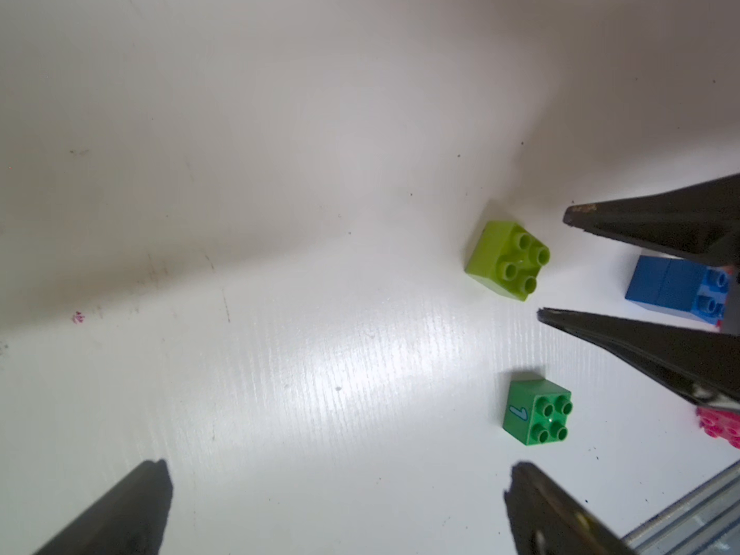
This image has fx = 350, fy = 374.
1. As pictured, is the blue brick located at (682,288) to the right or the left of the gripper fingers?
right
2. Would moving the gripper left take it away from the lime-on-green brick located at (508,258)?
yep
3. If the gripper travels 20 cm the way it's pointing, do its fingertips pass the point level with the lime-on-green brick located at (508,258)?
yep
